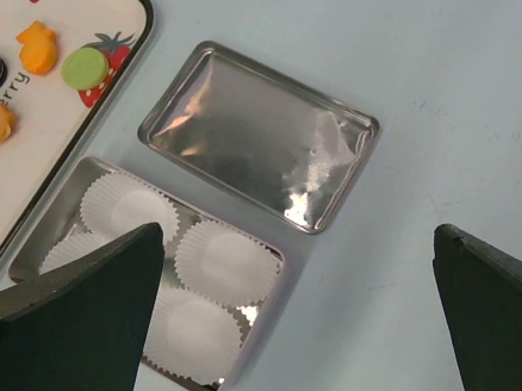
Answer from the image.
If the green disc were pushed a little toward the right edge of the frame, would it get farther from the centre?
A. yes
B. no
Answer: B
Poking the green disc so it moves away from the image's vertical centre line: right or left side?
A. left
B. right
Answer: B
